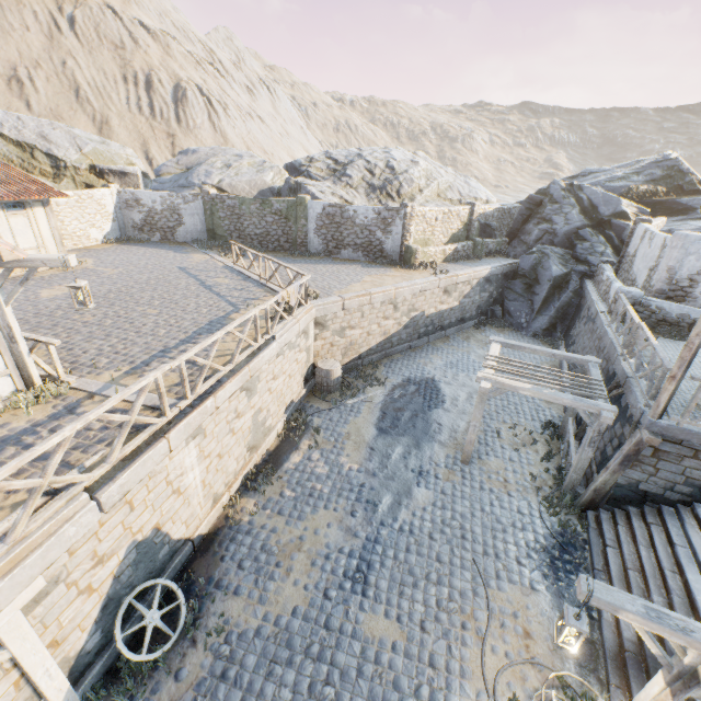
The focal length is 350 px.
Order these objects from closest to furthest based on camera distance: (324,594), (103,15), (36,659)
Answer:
1. (36,659)
2. (324,594)
3. (103,15)

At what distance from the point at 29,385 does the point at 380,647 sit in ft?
28.9

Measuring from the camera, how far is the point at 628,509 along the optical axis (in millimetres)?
8719

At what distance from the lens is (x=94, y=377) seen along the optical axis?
8195 mm

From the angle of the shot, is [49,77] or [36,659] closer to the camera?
[36,659]

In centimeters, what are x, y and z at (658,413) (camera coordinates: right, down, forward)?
(667, 136, 758)

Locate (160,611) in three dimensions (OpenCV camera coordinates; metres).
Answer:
(-3.52, 4.84, 6.49)

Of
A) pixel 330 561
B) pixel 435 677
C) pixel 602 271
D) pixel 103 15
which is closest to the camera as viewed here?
pixel 435 677

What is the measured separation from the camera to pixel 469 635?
22.1 feet

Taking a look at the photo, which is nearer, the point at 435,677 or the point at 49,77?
the point at 435,677

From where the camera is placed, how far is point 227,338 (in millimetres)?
10344

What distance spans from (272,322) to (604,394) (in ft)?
31.7

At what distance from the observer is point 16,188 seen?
14.0 m

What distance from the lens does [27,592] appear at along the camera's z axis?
4457mm

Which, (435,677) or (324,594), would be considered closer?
(435,677)

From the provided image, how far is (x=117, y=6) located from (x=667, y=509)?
8024cm

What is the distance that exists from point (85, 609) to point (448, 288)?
17.2 metres

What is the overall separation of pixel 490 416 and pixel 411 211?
1157 cm

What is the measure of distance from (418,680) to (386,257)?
58.4ft

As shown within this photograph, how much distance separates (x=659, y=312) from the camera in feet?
41.0

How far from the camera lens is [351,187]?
25484 mm

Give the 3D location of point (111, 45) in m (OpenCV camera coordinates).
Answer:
(-30.17, -38.46, 44.19)

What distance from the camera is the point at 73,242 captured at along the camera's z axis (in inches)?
778
